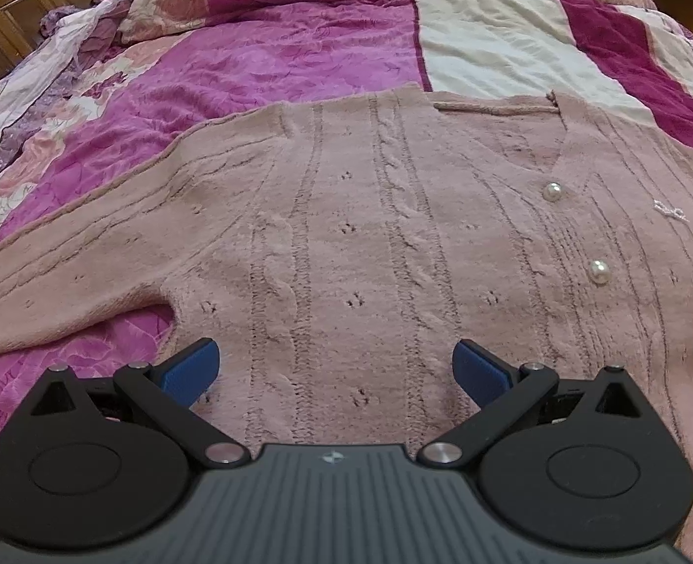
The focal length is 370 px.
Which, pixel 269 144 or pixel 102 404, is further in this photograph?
pixel 269 144

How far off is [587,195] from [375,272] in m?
0.161

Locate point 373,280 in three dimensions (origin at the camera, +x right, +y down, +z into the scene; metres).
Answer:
(0.013, -0.001, 0.185)

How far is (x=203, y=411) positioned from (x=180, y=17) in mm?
728

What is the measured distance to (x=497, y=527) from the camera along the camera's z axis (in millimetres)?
43

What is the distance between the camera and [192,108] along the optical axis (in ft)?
1.056

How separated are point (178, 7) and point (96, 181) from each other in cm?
50.9

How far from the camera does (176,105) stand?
0.330 meters

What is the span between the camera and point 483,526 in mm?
43

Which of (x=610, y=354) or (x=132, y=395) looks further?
(x=610, y=354)

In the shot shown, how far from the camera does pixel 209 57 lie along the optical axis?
421 millimetres

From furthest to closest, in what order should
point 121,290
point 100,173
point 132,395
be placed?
point 100,173
point 121,290
point 132,395

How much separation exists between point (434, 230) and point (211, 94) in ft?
0.853

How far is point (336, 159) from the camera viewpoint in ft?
0.805

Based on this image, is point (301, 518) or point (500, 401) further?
point (500, 401)

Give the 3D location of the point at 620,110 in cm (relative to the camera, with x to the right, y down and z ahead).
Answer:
(31.0, -18.3, 29.5)

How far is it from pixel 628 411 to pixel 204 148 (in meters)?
0.284

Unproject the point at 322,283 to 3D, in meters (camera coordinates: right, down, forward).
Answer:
(-0.012, 0.001, 0.185)

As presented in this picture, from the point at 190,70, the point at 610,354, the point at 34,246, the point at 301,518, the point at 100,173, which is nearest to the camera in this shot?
the point at 301,518

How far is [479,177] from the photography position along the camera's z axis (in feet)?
0.755

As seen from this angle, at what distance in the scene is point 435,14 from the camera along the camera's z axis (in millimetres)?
479

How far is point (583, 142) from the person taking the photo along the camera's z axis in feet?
0.814

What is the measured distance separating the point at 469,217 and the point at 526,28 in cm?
46.3
